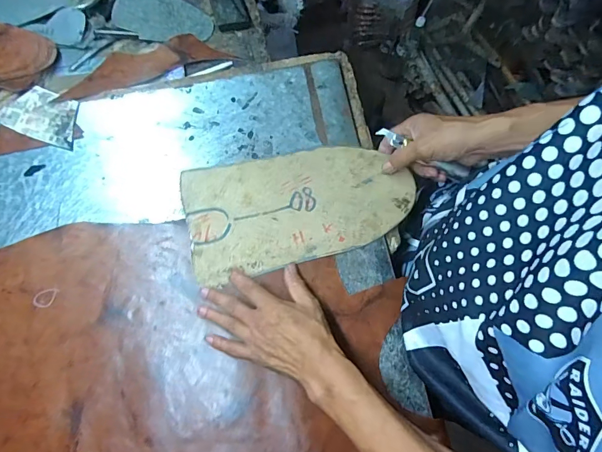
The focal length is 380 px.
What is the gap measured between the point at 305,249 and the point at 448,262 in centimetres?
18.4

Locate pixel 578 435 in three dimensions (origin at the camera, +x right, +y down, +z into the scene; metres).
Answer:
(0.158, 0.119, 0.215)

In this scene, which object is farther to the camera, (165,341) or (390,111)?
(390,111)

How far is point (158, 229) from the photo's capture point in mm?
490

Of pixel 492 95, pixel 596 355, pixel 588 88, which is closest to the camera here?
pixel 596 355

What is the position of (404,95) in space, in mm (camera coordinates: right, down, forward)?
(472, -595, 1734)

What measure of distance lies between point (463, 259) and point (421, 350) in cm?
13.5

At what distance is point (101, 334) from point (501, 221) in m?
0.441

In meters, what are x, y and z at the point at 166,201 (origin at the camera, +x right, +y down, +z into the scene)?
(-0.180, -0.033, 0.506)

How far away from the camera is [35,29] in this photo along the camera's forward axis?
60.8cm

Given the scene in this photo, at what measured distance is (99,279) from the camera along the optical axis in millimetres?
467

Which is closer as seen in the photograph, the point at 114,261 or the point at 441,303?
the point at 441,303

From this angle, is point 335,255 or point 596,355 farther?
point 335,255

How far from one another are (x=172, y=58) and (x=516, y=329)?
584 millimetres

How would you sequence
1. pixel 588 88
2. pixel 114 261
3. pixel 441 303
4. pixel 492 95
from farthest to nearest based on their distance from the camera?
1. pixel 492 95
2. pixel 588 88
3. pixel 114 261
4. pixel 441 303

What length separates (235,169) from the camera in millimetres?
517

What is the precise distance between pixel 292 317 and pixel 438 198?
0.285 metres

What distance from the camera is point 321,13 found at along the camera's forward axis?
176.7 cm

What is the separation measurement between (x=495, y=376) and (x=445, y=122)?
0.901 feet

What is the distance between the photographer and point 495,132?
41.5 centimetres

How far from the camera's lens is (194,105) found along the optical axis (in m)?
0.545

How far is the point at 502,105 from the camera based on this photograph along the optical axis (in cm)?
158.0

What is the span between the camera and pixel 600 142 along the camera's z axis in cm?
24.8
